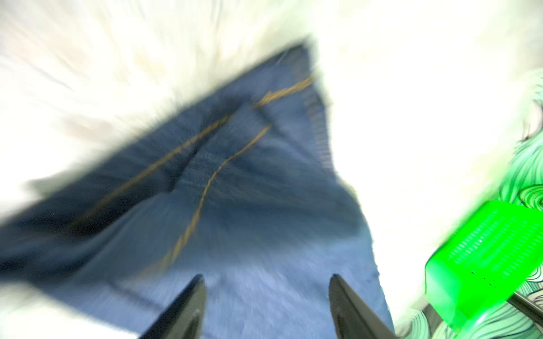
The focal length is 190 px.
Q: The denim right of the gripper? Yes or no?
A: No.
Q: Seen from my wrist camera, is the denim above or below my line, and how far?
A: Up 2.6 centimetres.
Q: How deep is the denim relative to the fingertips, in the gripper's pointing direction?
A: About 3.2 centimetres.
